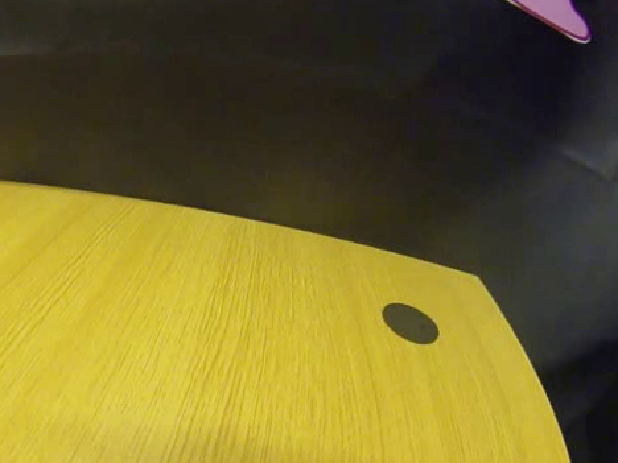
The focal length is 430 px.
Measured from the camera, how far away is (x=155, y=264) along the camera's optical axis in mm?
320

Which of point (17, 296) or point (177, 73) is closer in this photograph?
point (17, 296)

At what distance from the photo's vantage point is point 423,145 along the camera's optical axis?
409 millimetres

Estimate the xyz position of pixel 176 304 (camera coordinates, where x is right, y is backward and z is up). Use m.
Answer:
(-0.093, -0.282, -0.058)

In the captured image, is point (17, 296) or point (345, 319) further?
point (345, 319)

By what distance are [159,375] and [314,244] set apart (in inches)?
10.09

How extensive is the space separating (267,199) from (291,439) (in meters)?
0.287

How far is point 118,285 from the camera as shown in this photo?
280 mm

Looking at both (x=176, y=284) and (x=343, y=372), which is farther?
(x=176, y=284)

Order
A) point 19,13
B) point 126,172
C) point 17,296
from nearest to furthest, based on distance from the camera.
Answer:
point 17,296 < point 19,13 < point 126,172

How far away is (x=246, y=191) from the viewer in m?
0.432

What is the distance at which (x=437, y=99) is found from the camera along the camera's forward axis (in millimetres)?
382

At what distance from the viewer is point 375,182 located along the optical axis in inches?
17.04

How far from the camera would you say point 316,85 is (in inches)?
14.56

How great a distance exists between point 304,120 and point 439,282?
235 mm

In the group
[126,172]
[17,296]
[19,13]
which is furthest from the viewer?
[126,172]

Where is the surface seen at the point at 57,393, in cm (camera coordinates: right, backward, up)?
(-12.8, -17.5, -9.7)

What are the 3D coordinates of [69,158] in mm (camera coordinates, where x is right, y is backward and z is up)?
(-242, -389, 97)

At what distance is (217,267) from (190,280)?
3.5 cm

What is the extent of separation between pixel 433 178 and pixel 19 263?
0.402 meters

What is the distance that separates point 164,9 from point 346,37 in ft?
0.518

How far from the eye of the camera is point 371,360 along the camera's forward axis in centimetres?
29.4

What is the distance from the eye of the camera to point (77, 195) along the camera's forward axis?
40.0 centimetres
